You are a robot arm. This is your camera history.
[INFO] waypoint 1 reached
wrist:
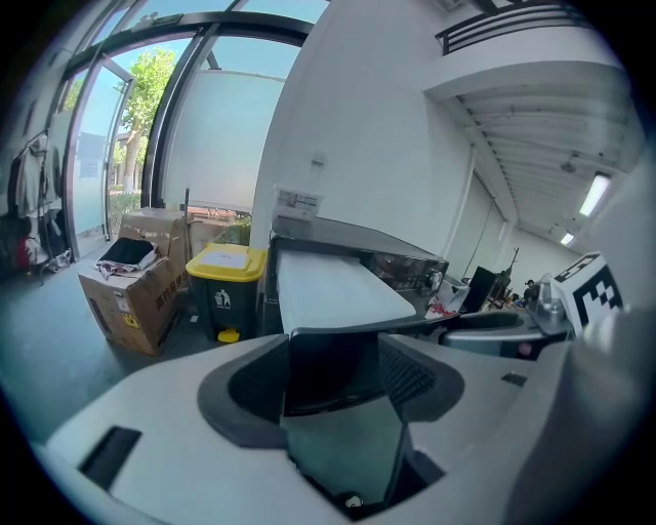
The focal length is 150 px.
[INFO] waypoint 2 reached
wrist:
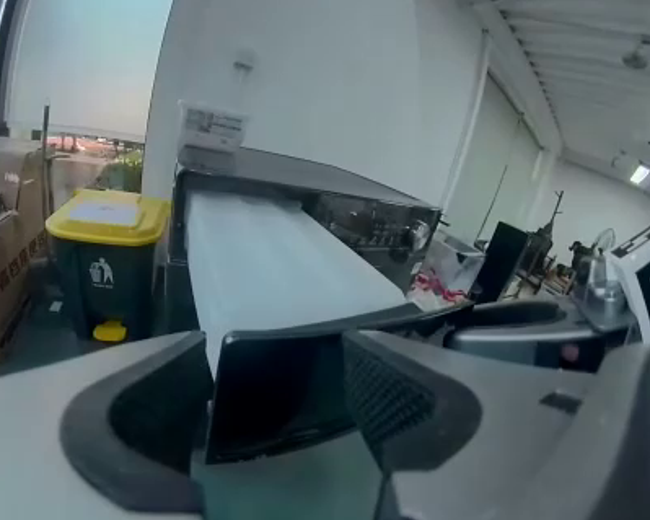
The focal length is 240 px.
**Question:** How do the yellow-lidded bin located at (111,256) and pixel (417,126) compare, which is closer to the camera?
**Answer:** The yellow-lidded bin located at (111,256)

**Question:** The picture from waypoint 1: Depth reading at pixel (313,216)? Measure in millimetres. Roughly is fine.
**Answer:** 488 millimetres

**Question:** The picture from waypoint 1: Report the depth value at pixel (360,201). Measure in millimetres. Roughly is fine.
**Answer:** 1171 millimetres

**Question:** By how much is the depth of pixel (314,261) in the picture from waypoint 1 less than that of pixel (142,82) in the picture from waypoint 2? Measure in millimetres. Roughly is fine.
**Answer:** 510 millimetres

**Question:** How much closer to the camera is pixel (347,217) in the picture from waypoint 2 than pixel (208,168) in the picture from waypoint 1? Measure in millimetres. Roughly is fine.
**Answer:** 517 millimetres

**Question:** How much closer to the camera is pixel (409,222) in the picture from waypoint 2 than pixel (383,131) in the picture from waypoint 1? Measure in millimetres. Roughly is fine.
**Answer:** 475 millimetres

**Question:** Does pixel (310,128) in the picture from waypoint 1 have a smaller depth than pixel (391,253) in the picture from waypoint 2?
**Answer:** No

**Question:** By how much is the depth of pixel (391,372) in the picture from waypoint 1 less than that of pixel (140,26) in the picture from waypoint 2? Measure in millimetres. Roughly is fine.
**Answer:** 559 millimetres

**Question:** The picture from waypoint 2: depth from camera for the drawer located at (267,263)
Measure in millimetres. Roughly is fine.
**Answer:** 156 millimetres

